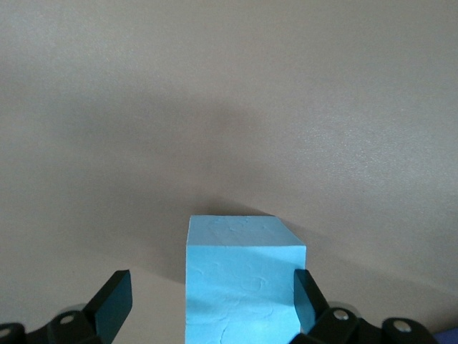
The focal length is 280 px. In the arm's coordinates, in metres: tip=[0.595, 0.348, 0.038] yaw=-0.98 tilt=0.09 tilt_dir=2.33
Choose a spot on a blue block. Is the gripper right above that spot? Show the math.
Blue block: at (244, 258)
Going straight down, the gripper lands at: (212, 274)
Offset right in the picture ≈ 0.019 m
Offset up in the picture ≈ 0.020 m
Picture right, in the arm's axes = (cos(yaw), sin(yaw)) = (cos(-0.98), sin(-0.98)) = (0.557, -0.830)
Picture up, in the arm's axes = (-sin(yaw), cos(yaw)) = (0.830, 0.557)
Move = offset right · picture right + offset up · picture up = 0.019 · (0.557, -0.830) + 0.020 · (0.830, 0.557) = (0.027, -0.005) m
New position = tip + move = (0.595, 0.348) + (0.027, -0.005) = (0.622, 0.343) m
Length of the move = √(0.027² + (-0.005)²) = 0.027 m
Lined up (within 0.02 m)? 0.027 ≥ 0.02, so no
